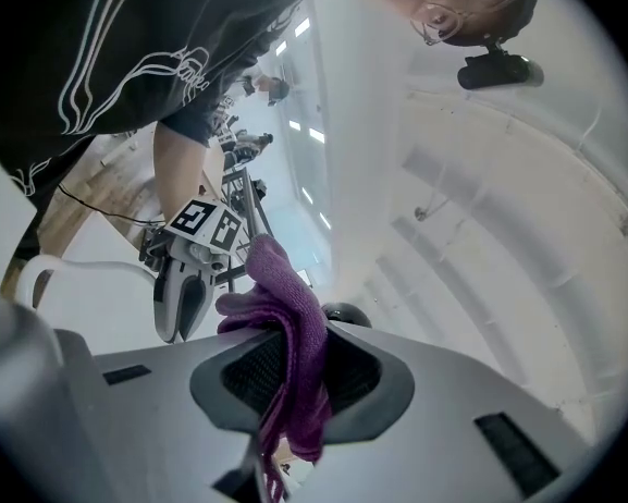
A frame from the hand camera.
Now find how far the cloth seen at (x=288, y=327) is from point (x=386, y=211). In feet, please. 13.7
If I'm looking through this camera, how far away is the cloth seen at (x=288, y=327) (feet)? 0.3
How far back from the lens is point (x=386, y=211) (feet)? 12.3
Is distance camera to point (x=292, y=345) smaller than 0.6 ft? yes
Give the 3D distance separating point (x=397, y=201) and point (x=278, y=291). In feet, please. 13.1
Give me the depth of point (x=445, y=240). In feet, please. 8.6
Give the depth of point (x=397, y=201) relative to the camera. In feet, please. 11.2
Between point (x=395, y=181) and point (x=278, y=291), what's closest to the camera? point (x=278, y=291)
